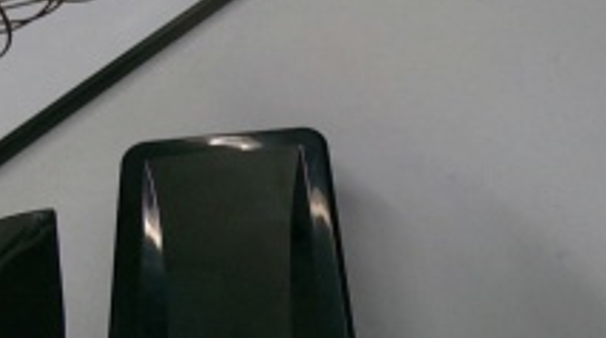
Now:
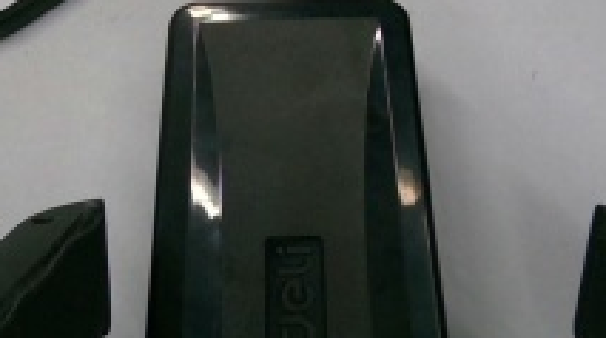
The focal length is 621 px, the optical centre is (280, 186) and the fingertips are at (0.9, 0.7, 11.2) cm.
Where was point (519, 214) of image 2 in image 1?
[446, 304]
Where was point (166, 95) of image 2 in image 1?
[119, 222]
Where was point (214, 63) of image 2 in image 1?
[160, 193]
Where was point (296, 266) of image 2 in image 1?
out of view
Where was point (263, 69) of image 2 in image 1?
[202, 197]
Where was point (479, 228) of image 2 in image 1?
[409, 321]
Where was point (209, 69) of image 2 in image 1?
[155, 199]
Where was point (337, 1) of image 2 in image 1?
[264, 132]
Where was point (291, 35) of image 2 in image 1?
[225, 165]
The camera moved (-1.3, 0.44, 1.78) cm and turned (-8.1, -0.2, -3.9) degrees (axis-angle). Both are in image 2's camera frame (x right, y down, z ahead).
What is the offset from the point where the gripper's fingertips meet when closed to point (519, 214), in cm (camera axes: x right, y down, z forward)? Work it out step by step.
In image 1: (446, 304)
Lens distortion: small
Corrected for the turn = (446, 304) rotated by (8.1, 0.2, 3.9) degrees = (440, 226)
Shift in x = 440 - 519 = -79 px
Pixels from centre = 440 - 280 = 160 px
Depth = (focal length * move right - pixels from centre * move ahead) / shift = (621 * (-1.3) - 160 * 1.78) / (-79) = (-807.3 - 284.8) / (-79) = -1092.1 / (-79) = 13.8 cm
Right of the camera = (x - centre x) * depth / focal length = (519 - 280) * 13.8 / 621 = 5.3 cm
Down from the camera = (y - centre y) * depth / focal length = (214 - 186) * 13.8 / 621 = 0.6 cm
Offset = (right, down, depth) - fingertips = (5.3, 0.6, 13.8) - (0.9, 0.7, 11.2) = (4.4, -0.1, 2.6) cm
Between the fingers? no
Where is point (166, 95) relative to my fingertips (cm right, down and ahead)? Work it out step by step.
In image 1: (119, 222)
Lens distortion: small
Corrected for the turn = (119, 222) rotated by (8.1, 0.2, 3.9) degrees = (122, 123)
Shift in x = 122 - 166 = -44 px
Pixels from centre = 122 - 280 = -158 px
Depth = (focal length * move right - pixels from centre * move ahead) / shift = (621 * (-1.3) - (-158) * 1.78) / (-44) = (-807.3 - (-281.24)) / (-44) = -526.06 / (-44) = 12.0 cm
Right of the camera = (x - centre x) * depth / focal length = (166 - 280) * 12.0 / 621 = -2.2 cm
Down from the camera = (y - centre y) * depth / focal length = (95 - 186) * 12.0 / 621 = -1.8 cm
Offset = (right, down, depth) - fingertips = (-2.2, -1.8, 12.0) - (0.9, 0.7, 11.2) = (-3.1, -2.5, 0.8) cm
Between the fingers? no
